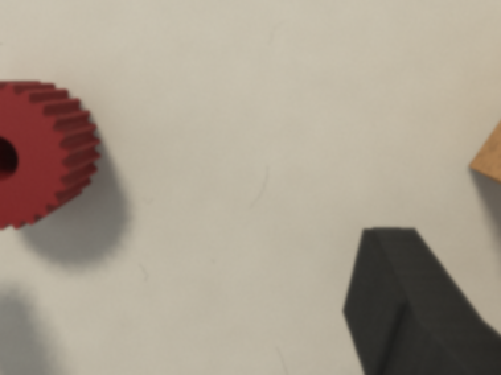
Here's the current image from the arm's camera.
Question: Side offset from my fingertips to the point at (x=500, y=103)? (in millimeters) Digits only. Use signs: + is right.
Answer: 80

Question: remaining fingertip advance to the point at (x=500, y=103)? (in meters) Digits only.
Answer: 0.021

